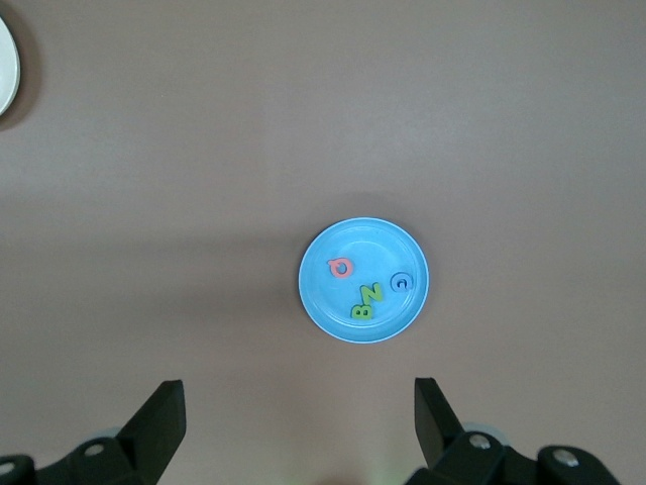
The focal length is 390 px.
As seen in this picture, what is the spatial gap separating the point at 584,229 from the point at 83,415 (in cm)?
88.4

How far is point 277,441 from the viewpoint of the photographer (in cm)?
67.2

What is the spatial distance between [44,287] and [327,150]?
1.676 ft

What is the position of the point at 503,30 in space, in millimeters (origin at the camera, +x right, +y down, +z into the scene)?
(255, -306, 555)

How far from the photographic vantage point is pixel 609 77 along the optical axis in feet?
1.84

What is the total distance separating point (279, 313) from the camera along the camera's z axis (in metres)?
0.63

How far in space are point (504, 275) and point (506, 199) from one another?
11.9 centimetres

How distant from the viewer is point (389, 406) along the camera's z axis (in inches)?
25.86

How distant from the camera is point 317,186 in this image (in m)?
0.60

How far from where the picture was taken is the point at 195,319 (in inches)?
25.08

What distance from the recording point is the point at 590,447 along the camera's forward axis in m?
0.66

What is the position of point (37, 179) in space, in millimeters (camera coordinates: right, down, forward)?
(-449, -101, 604)

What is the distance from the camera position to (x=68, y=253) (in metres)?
0.62

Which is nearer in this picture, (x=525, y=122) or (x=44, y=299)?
(x=525, y=122)

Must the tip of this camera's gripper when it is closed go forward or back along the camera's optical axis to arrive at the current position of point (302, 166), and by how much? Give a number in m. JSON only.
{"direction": "forward", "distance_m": 0.429}

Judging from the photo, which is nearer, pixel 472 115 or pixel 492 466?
pixel 492 466

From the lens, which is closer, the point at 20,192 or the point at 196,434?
the point at 20,192

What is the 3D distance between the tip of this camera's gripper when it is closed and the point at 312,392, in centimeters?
52.6

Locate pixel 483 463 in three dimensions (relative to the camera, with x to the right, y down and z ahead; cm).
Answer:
(3.9, 5.4, 9.5)

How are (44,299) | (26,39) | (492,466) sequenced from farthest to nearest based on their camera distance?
(44,299), (26,39), (492,466)

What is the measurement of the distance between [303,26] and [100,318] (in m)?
0.56

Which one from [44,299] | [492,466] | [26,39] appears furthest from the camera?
[44,299]

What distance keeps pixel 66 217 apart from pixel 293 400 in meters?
0.47

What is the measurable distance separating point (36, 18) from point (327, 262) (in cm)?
55.5

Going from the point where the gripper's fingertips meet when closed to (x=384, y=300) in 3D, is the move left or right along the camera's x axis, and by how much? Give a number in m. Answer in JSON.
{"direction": "right", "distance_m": 0.104}

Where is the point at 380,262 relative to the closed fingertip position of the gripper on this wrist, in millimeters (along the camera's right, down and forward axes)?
(96, -31, 448)

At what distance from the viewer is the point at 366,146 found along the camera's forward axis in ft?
1.92
